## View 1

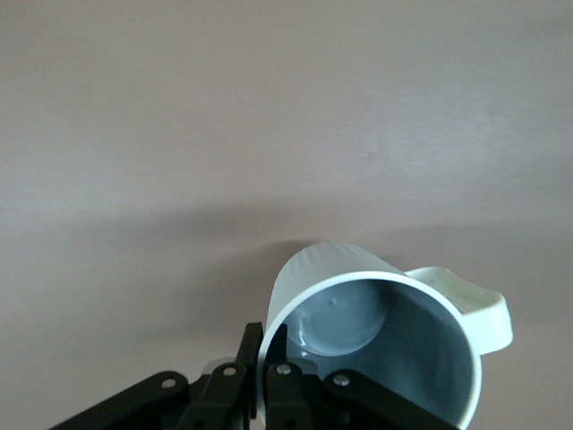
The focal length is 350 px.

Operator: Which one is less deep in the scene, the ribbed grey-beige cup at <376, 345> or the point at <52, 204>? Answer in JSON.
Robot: {"result": "ribbed grey-beige cup at <376, 345>"}
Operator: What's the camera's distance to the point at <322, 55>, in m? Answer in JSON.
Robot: {"result_m": 0.27}
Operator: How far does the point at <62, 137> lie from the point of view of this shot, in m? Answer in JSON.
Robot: {"result_m": 0.30}
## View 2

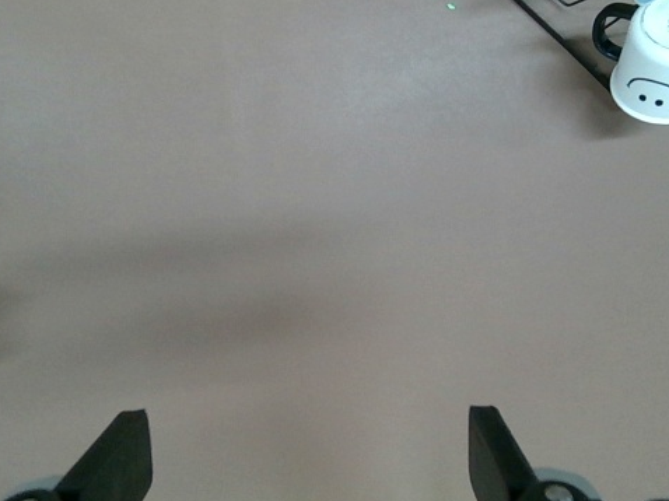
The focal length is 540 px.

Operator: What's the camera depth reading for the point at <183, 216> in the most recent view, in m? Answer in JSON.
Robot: {"result_m": 0.63}
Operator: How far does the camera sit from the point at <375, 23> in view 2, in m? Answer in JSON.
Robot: {"result_m": 0.58}
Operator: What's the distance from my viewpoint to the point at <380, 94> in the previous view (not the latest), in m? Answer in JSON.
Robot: {"result_m": 0.27}
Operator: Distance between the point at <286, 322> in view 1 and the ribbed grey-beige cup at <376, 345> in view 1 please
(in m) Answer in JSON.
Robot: {"result_m": 0.06}
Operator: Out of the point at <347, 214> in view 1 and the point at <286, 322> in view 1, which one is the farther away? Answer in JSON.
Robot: {"result": "point at <347, 214> in view 1"}
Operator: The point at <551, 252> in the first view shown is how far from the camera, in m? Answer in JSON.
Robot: {"result_m": 0.27}
